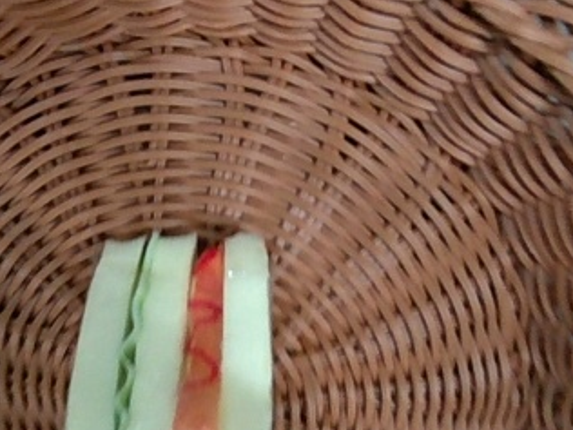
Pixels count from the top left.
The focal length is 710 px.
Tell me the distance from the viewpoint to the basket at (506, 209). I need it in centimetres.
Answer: 20.9 centimetres
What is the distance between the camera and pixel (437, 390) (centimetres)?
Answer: 21.6 centimetres
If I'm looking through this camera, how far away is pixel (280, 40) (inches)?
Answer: 7.7 inches
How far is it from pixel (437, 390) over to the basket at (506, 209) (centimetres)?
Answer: 5.8 centimetres
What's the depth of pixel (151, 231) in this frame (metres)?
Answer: 0.204 metres
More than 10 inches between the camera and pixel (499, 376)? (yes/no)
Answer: no
